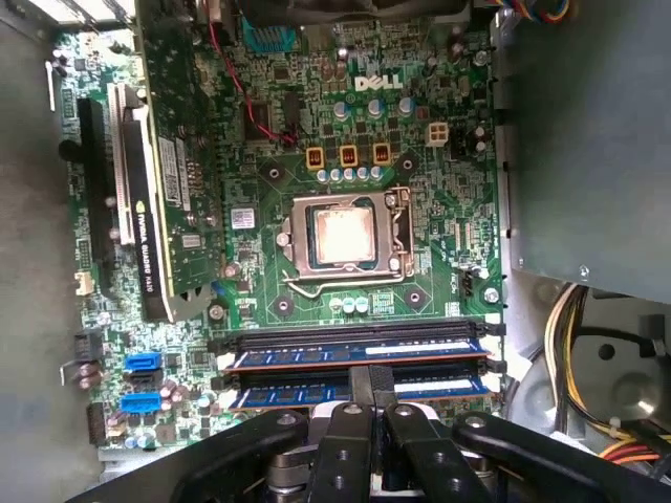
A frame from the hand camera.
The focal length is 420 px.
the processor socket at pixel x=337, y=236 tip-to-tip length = 0.07 meters.
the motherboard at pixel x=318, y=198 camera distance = 0.23 meters.
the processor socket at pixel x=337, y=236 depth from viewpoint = 0.23 meters.
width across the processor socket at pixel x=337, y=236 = 0.05 meters.
